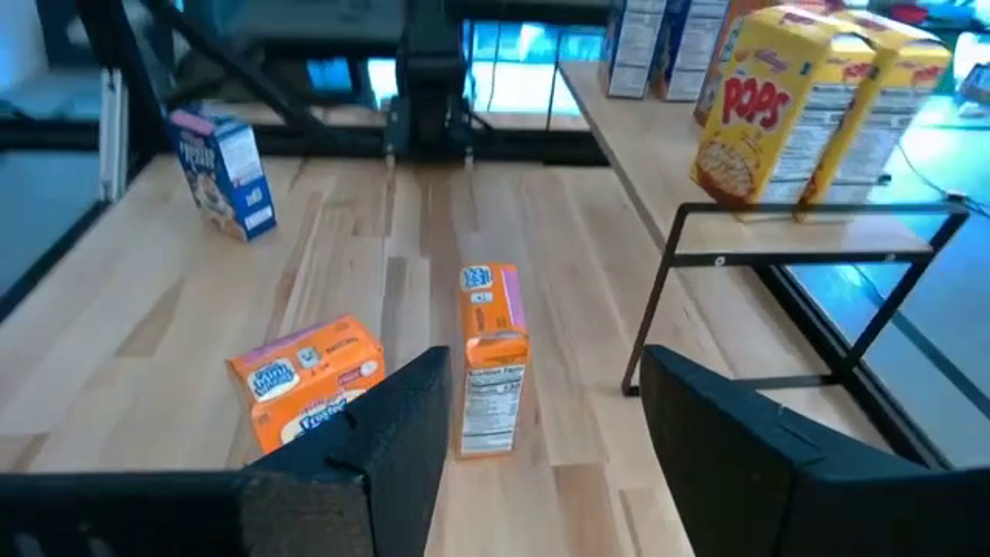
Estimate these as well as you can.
How far ahead of the fingertips is the yellow cereal box seen at <802, 56>, measured along the gripper's pointing direction? Answer in a sentence. Projected onto the approach axis, the distance from the fingertips to the yellow cereal box seen at <802, 56> comes to 0.232 metres.
How far ahead of the fingertips is the orange box seen at <300, 376>, measured along the gripper's pointing direction? Answer in a sentence. Projected onto the approach axis, the distance from the fingertips to the orange box seen at <300, 376> comes to 0.127 metres.
What's the horizontal offset of the yellow cereal box seen at <802, 56> from the tool tip in this view? Answer in a sentence. Lining my fingers up with the yellow cereal box seen at <802, 56> takes a sideways move of 0.167 metres right.
